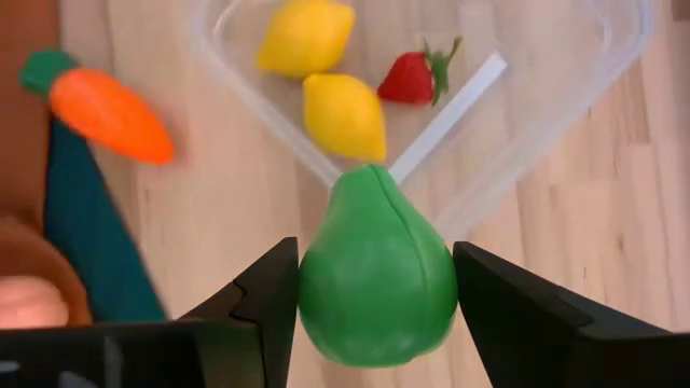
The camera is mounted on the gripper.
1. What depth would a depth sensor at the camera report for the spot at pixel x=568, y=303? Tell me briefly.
Roughly 6.8 cm from the viewpoint.
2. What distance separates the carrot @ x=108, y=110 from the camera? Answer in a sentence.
It's 19.8 cm away.
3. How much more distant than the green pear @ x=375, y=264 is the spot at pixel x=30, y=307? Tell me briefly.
10.4 cm farther.
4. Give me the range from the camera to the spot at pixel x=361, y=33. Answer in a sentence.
I'd say 22.9 cm.
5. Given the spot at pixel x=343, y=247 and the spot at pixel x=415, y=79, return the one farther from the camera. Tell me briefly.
The spot at pixel x=415, y=79.
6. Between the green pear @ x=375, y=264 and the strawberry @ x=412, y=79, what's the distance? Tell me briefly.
Around 14.6 cm, point to point.
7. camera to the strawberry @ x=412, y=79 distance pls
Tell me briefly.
Estimated at 20.7 cm.
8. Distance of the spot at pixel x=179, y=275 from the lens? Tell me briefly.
Maybe 23.1 cm.
